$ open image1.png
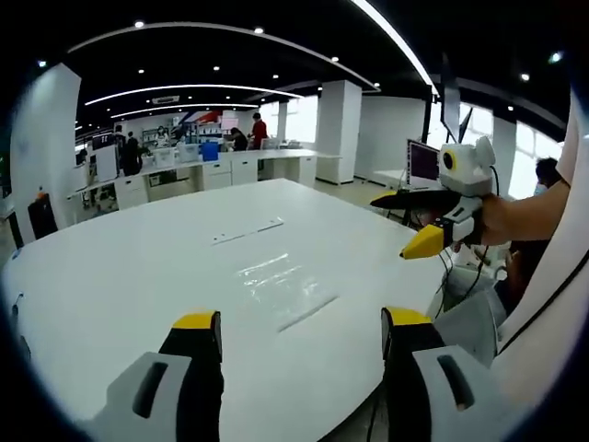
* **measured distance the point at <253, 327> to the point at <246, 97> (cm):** 739.4
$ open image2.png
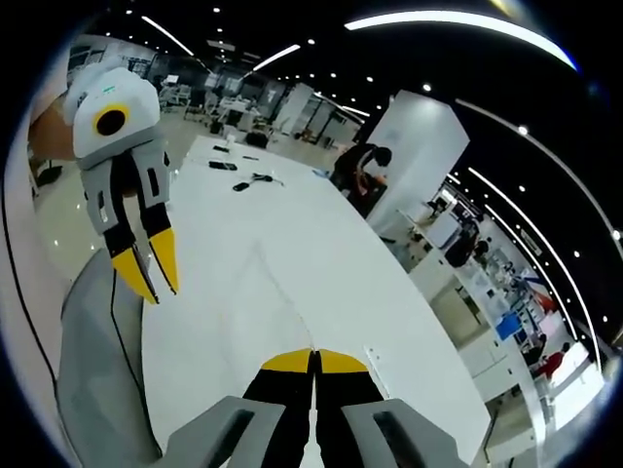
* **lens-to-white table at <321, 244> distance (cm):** 87.7
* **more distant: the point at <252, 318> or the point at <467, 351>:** point at <467, 351>
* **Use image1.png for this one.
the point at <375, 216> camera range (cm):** 88.0
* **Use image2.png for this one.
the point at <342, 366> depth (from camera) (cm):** 8.6
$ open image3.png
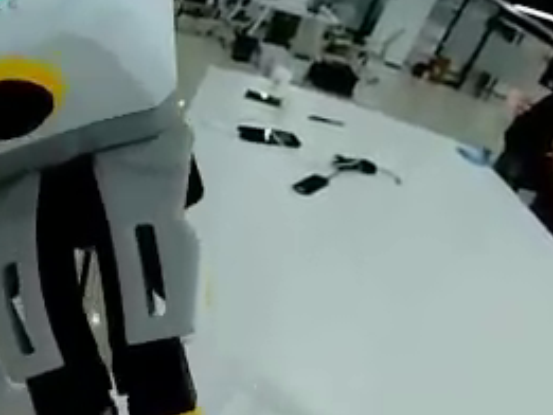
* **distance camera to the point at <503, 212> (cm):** 127.3
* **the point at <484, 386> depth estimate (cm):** 59.1
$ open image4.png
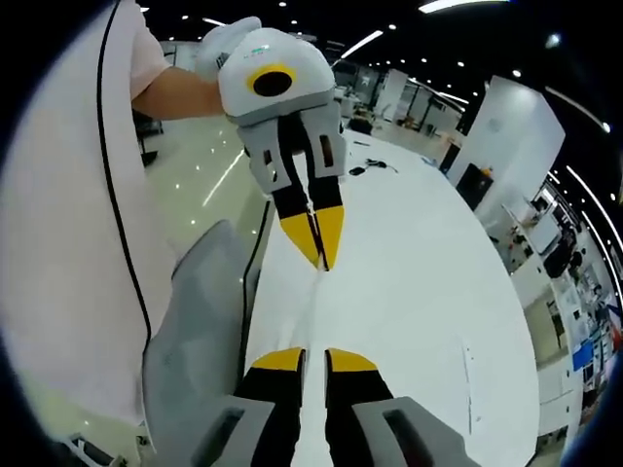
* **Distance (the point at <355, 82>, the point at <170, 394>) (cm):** 714.9
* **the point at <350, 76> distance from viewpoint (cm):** 450.0
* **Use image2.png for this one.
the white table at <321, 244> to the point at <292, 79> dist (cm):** 669.1
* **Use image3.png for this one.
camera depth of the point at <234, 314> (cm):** 60.1
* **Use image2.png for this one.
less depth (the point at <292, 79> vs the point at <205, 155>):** point at <205, 155>
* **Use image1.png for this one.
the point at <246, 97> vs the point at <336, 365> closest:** point at <336, 365>
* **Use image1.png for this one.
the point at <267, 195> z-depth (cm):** 103.8
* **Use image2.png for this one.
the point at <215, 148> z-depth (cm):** 115.6
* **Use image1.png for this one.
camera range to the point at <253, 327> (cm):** 32.9
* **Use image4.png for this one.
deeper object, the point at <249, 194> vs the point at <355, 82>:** point at <355, 82>
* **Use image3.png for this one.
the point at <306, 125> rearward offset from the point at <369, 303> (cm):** 64.7
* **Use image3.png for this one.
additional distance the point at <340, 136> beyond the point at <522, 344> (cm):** 64.1
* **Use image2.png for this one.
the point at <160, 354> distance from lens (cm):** 28.0
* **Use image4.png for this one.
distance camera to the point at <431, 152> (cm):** 444.4
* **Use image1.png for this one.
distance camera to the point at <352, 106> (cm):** 404.4
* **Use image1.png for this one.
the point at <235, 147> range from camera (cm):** 435.6
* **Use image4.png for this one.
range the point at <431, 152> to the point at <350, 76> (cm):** 337.1
